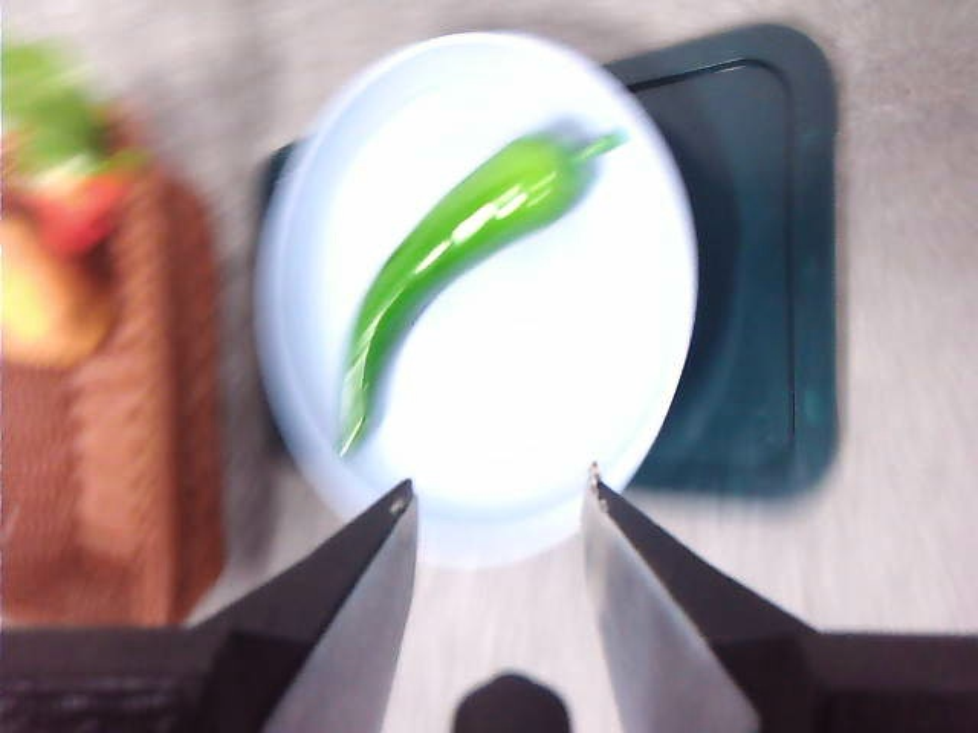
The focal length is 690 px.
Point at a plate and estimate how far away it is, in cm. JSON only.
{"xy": [538, 370], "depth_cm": 27.6}
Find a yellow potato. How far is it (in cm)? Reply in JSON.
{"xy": [55, 306], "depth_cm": 38.6}
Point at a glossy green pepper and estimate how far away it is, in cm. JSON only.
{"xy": [538, 176], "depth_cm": 24.0}
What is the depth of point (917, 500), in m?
0.214
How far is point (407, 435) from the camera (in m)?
0.312
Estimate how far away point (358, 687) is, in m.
0.093
